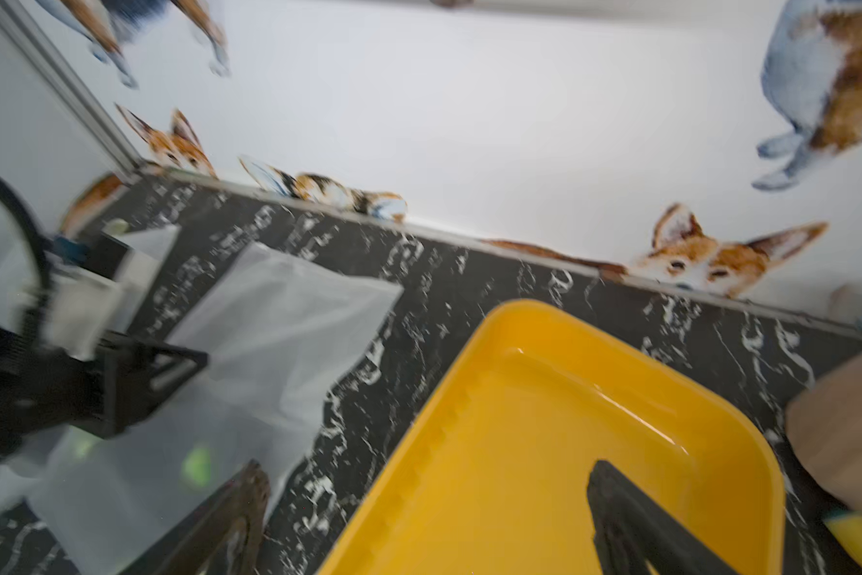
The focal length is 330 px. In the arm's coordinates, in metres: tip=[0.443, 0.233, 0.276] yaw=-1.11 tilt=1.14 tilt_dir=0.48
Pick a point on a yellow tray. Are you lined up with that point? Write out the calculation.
Yellow tray: pixel (531, 401)
Going straight down, the gripper lands at: (443, 543)
Gap right in the picture ~ 0.094 m
Gap up in the picture ~ 0.114 m
Picture right, in the arm's axes = (cos(yaw), sin(yaw)) = (cos(-1.11), sin(-1.11)) = (0.445, -0.896)
Picture up, in the arm's axes = (-sin(yaw), cos(yaw)) = (0.896, 0.445)
Move = gap right * picture right + gap up * picture up = 0.094 * (0.445, -0.896) + 0.114 * (0.896, 0.445) = (0.144, -0.033) m
Target = tip + move = (0.443, 0.233) + (0.144, -0.033) = (0.587, 0.200) m
Distance to move = sqrt(0.144**2 + (-0.033)**2) = 0.148 m
Lined up (within 0.02 m)? 0.148 >= 0.02, so no
